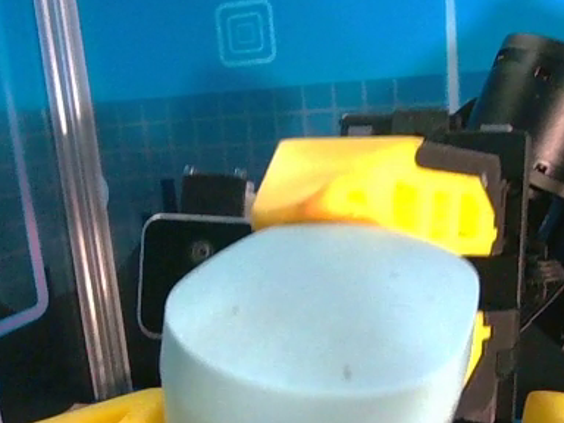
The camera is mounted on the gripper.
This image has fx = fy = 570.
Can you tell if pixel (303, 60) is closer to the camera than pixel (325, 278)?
No
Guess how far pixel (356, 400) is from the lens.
~2.3in
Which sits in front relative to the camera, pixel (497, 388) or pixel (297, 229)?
Pixel (297, 229)
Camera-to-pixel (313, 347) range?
~2.5in
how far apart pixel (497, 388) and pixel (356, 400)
~4.6in
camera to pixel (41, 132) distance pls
~30.5in
